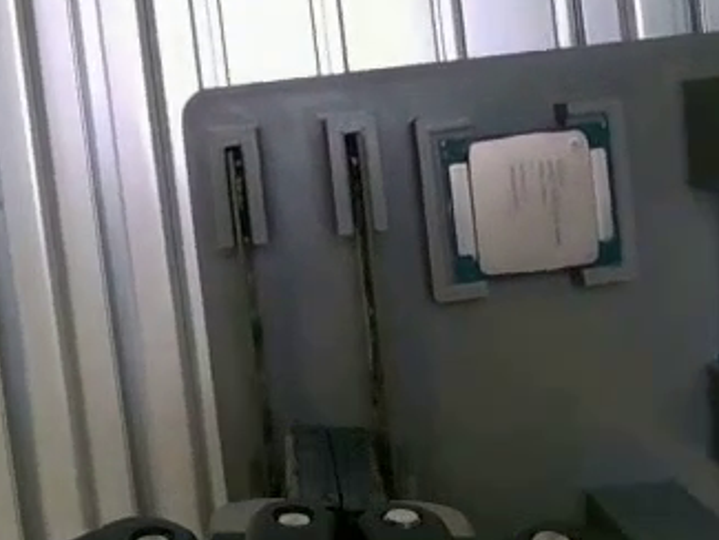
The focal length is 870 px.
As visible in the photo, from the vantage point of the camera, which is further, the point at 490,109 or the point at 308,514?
the point at 490,109

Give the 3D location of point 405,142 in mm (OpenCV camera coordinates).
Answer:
(15, -41, 282)

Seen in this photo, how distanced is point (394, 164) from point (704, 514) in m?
0.140

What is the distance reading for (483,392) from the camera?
0.295 metres

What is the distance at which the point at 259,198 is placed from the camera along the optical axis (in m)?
0.258

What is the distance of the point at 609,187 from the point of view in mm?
280

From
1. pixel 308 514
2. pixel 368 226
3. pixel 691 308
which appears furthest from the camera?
pixel 691 308

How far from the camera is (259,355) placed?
285 mm

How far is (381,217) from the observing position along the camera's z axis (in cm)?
26.1

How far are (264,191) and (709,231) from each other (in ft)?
0.476

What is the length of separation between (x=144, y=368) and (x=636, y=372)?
0.162m

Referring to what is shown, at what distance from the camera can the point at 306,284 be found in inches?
11.24

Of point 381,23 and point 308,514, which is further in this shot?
point 381,23

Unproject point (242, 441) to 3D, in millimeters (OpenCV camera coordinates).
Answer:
(-39, 56, 292)

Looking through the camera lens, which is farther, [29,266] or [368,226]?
[29,266]

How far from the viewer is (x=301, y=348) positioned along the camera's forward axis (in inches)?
11.33

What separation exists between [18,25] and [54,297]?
0.092 meters

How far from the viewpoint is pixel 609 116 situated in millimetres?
278

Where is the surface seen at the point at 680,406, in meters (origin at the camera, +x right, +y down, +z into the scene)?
(0.104, 0.044, 0.302)

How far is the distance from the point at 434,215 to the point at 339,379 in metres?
0.062

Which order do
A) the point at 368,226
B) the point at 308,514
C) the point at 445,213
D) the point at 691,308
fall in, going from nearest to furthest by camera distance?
the point at 308,514 → the point at 368,226 → the point at 445,213 → the point at 691,308

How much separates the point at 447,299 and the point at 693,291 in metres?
0.083

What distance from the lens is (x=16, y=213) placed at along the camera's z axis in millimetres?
282
